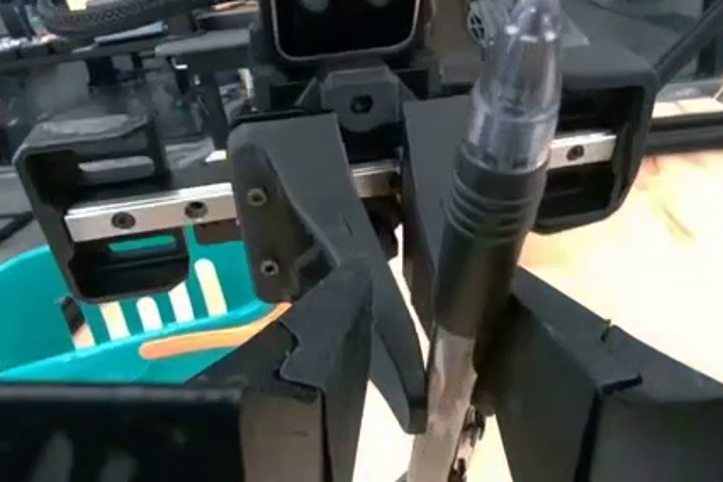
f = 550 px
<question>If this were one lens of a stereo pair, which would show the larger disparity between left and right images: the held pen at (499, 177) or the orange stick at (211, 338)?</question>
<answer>the held pen</answer>
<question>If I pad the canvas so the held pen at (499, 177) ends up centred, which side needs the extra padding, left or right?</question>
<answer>right</answer>
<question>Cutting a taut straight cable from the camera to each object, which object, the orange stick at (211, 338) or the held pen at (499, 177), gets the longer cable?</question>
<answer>the orange stick</answer>
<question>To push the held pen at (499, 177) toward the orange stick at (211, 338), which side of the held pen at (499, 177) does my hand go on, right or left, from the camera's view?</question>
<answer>right</answer>
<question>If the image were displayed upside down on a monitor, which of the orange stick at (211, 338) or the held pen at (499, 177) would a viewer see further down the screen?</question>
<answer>the held pen</answer>
